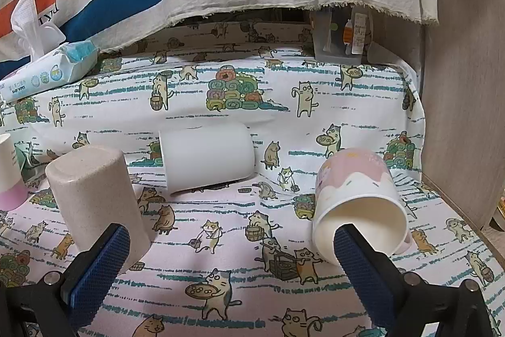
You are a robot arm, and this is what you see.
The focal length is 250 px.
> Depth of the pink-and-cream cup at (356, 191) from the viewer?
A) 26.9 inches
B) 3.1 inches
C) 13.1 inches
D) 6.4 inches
D
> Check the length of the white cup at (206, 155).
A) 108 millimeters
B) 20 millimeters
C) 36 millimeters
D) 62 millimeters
A
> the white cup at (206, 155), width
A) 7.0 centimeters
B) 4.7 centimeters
A
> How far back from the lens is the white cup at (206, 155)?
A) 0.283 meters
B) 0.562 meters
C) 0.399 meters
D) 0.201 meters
A
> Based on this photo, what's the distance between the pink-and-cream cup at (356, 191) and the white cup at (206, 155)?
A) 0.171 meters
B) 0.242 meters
A
